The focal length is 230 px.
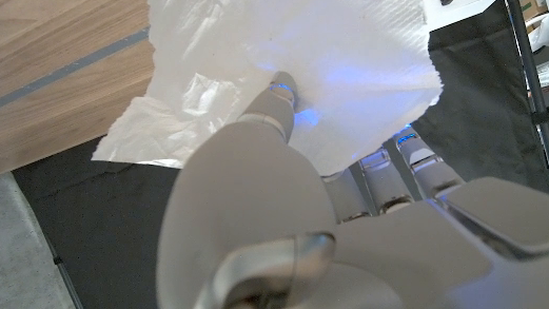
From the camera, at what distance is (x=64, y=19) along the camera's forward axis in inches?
11.21

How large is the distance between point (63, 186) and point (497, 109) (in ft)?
4.36

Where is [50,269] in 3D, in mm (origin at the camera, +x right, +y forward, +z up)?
(-813, 923, -387)

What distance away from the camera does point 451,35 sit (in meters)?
0.54

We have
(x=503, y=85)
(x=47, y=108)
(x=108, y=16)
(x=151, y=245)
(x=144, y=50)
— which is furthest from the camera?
(x=151, y=245)

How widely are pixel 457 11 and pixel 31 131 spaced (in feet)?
2.96

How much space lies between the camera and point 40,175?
88.1cm

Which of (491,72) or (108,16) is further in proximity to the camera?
(491,72)

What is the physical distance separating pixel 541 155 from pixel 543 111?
3.94 inches

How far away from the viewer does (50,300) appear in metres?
0.90

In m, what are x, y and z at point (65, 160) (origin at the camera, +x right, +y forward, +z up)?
(-0.692, 0.846, -0.020)

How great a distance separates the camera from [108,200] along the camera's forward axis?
83.5 cm

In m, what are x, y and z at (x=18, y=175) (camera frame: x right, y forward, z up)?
(-0.888, 0.898, -0.069)

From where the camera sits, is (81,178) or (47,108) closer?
(47,108)

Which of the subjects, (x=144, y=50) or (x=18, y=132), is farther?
(x=18, y=132)

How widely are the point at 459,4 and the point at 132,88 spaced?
2.115ft

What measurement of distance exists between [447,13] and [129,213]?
3.302 feet

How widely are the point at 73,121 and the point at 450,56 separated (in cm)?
88.8

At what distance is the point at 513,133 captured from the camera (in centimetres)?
53.2

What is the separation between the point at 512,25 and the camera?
514 millimetres

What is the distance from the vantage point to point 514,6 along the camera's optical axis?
49.9 cm

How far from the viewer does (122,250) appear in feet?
2.80

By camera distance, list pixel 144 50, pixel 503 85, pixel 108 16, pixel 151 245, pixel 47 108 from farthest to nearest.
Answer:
1. pixel 151 245
2. pixel 503 85
3. pixel 47 108
4. pixel 144 50
5. pixel 108 16
